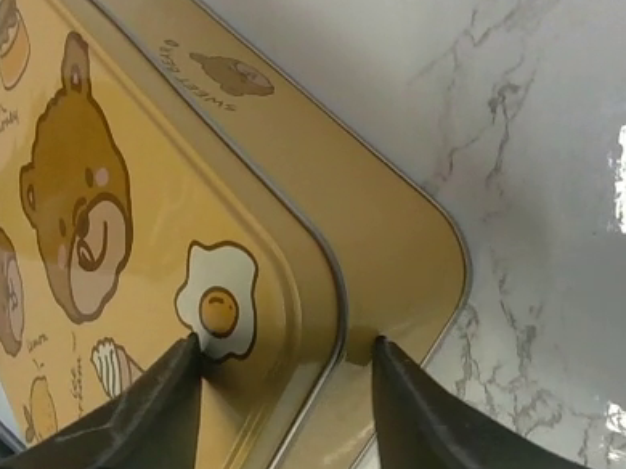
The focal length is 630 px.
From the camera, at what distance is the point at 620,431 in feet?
0.454

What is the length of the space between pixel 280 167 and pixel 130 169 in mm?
42

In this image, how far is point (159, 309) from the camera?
0.161 metres

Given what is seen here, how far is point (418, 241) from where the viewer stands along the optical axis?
15.0 cm

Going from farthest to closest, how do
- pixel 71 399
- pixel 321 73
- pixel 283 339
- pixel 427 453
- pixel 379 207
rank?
1. pixel 71 399
2. pixel 321 73
3. pixel 379 207
4. pixel 283 339
5. pixel 427 453

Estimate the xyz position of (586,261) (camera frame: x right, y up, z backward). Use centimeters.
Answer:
(6.0, -0.6, -13.9)

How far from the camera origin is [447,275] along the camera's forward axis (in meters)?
0.155

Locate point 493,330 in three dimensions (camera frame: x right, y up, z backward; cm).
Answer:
(4.6, -2.4, -15.9)

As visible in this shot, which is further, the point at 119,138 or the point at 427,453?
the point at 119,138

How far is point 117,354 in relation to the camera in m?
0.183

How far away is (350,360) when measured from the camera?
0.451 ft

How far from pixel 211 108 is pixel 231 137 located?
0.046 ft

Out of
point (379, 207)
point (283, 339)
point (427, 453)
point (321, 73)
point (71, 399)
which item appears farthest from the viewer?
point (71, 399)

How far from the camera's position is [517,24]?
0.144m

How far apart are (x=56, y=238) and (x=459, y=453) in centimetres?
16.7

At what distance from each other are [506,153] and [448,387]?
2.58 inches

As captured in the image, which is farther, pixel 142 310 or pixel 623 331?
pixel 142 310

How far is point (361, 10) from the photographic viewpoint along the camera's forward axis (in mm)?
177

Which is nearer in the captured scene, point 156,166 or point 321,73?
point 156,166

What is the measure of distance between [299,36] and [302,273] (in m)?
0.098

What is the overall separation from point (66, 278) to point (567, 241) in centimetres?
15.4

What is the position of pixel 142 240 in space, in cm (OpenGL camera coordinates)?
(-4.5, -0.2, -16.5)

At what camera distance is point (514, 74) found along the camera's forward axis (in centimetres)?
14.6
